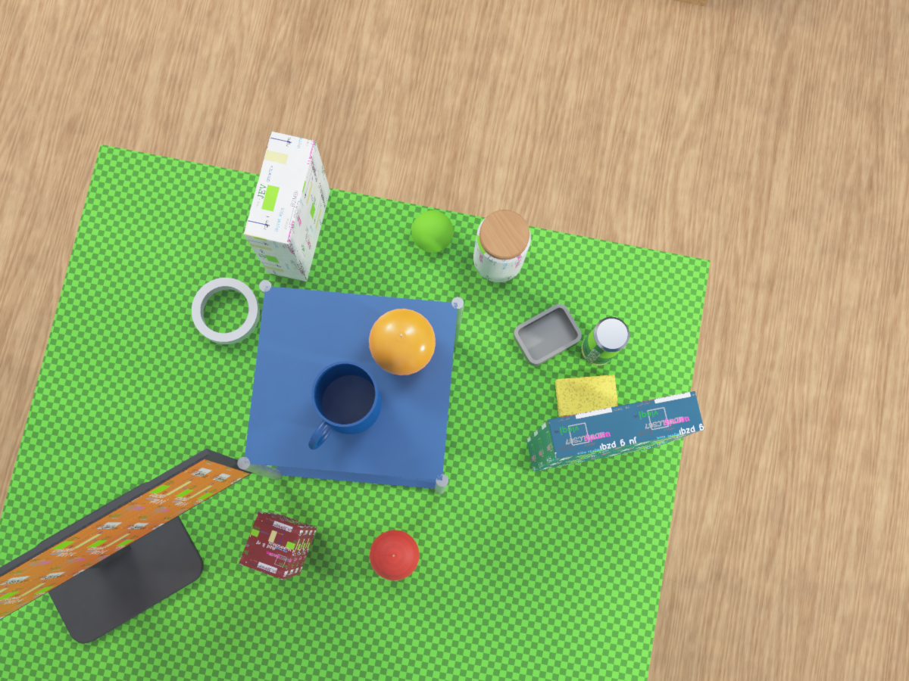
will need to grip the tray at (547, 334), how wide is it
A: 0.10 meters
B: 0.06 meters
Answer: A
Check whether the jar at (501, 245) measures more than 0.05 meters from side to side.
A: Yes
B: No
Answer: A
